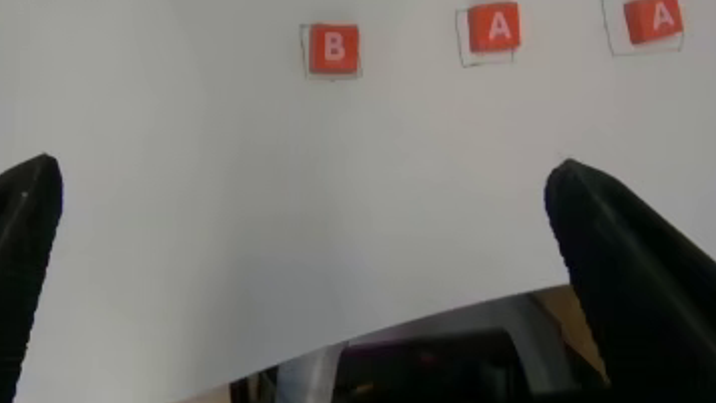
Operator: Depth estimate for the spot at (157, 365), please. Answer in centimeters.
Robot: 42.8
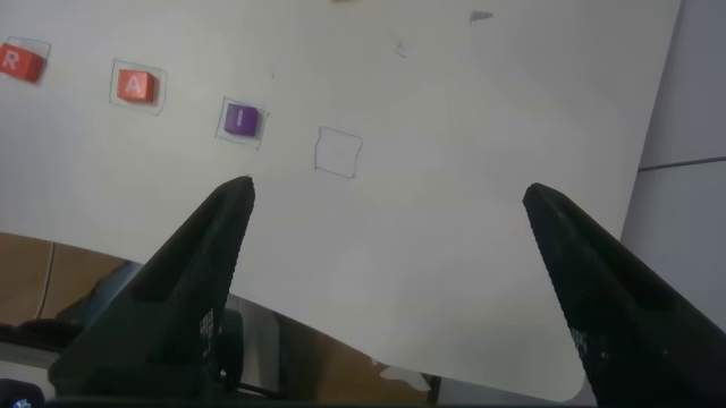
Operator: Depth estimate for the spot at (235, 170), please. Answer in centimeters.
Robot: 40.8
